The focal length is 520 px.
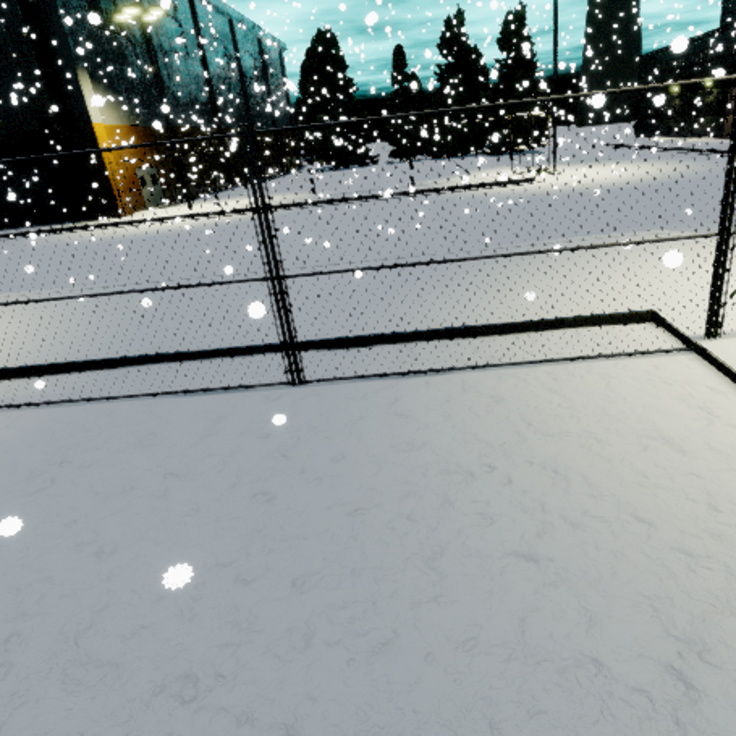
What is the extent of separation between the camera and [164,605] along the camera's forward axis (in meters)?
3.74

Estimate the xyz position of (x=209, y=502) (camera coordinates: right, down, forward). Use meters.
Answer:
(-1.39, 1.18, 4.74)

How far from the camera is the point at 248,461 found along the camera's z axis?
17.3 ft

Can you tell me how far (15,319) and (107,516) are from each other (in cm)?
854

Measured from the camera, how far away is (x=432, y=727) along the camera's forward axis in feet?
8.87

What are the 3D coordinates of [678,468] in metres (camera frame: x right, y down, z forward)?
(2.63, 0.84, 4.21)

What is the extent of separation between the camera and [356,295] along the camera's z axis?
384 inches

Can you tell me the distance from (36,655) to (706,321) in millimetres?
7057

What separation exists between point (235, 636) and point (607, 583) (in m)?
2.42

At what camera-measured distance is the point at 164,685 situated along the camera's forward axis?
3184 mm

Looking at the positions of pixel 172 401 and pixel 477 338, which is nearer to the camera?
pixel 172 401

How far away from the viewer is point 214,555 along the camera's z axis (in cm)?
411

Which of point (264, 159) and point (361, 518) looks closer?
point (361, 518)

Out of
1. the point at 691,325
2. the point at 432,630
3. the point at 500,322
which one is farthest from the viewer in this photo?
the point at 500,322

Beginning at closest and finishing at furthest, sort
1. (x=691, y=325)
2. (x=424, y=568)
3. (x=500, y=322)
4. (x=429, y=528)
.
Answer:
(x=424, y=568) < (x=429, y=528) < (x=691, y=325) < (x=500, y=322)

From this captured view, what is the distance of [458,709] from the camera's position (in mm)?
2757

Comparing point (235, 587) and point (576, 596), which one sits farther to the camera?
point (235, 587)

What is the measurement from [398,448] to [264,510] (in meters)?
1.37

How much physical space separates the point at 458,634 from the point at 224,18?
6136 cm

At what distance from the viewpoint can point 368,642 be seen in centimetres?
320

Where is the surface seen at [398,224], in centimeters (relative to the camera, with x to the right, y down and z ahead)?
(117, -525, 1864)

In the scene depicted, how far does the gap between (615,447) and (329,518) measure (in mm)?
2635

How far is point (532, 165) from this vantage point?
3381cm
